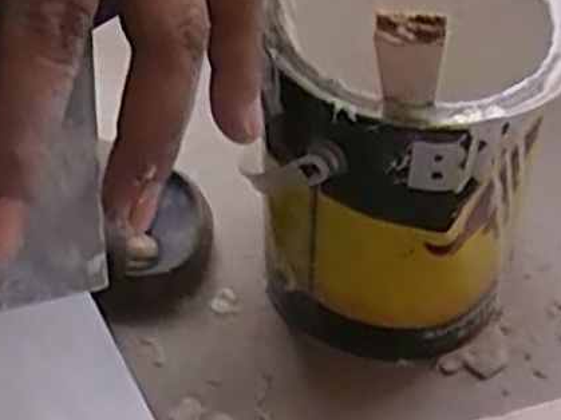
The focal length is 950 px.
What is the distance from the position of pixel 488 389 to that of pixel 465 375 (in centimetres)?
1.6

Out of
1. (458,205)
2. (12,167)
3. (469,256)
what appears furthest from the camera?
(469,256)

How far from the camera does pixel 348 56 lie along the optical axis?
0.55 metres

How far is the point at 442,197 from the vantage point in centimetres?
45.4

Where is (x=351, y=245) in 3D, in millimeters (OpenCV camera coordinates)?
(37, 18, 490)

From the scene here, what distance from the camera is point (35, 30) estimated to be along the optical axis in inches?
8.13

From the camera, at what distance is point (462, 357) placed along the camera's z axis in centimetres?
57.0

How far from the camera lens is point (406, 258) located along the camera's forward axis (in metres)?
0.48

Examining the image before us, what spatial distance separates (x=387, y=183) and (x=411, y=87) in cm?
4.7

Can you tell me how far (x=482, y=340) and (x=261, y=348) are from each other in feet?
0.45

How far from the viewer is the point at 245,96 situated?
255mm

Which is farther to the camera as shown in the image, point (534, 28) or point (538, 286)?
point (538, 286)

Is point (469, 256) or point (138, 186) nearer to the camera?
point (138, 186)

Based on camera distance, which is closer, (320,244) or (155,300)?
(320,244)

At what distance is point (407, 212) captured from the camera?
0.46 meters

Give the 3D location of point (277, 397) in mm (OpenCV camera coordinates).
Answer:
(-2, 111, 558)

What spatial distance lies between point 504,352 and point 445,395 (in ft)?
0.15

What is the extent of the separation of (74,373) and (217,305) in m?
0.22

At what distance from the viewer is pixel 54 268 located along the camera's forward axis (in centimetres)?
25.0

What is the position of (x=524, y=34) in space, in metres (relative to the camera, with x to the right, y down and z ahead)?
(0.127, -0.092, 0.488)

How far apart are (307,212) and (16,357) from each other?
17.5 centimetres

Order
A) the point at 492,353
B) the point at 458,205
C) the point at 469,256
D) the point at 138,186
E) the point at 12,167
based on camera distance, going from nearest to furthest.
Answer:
1. the point at 12,167
2. the point at 138,186
3. the point at 458,205
4. the point at 469,256
5. the point at 492,353

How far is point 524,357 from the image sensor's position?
572 mm
